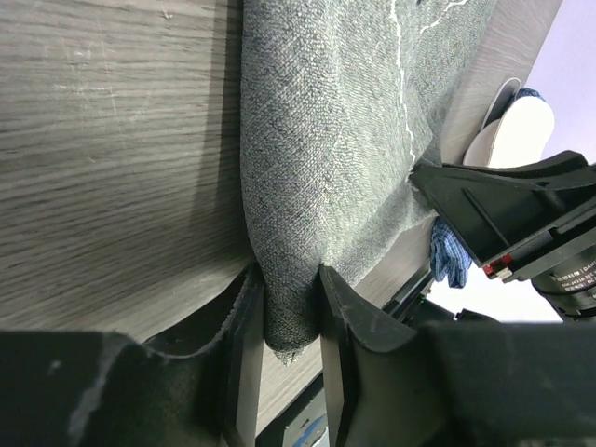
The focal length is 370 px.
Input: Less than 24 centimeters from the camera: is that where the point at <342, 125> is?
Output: yes
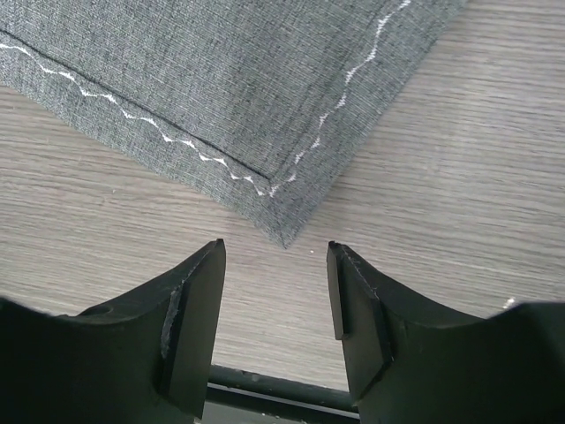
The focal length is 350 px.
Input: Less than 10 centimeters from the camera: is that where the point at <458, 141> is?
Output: no
